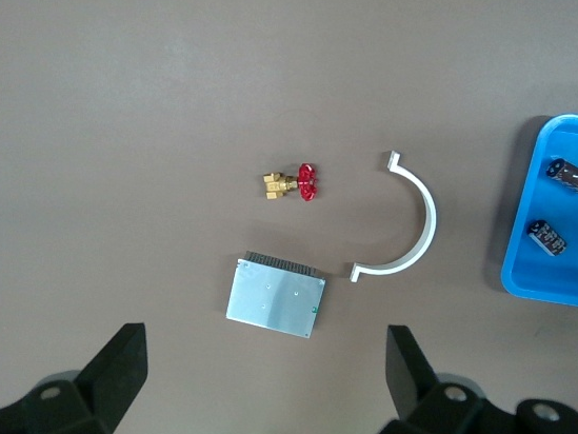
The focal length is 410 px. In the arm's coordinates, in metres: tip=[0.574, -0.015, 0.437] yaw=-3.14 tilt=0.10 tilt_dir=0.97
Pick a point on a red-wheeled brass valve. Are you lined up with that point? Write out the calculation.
Red-wheeled brass valve: pixel (280, 183)
Going straight down, the gripper lands at: (301, 188)
Error right in the image ≈ -0.029 m
Error up in the image ≈ 0.004 m
Image right, in the arm's axes = (cos(yaw), sin(yaw)) = (cos(-3.14), sin(-3.14)) = (-1.000, -0.002)
Image up, in the arm's axes = (-sin(yaw), cos(yaw)) = (0.002, -1.000)
Move = error right × image right + error up × image up = -0.029 × (-1.000, -0.002) + 0.004 × (0.002, -1.000) = (0.029, -0.004) m
Goal = tip + move = (0.574, -0.015) + (0.029, -0.004) = (0.603, -0.019) m
Distance to move = √(0.029² + (-0.004)²) = 0.029 m
Lined up (within 0.02 m)? 0.029 ≥ 0.02, so no
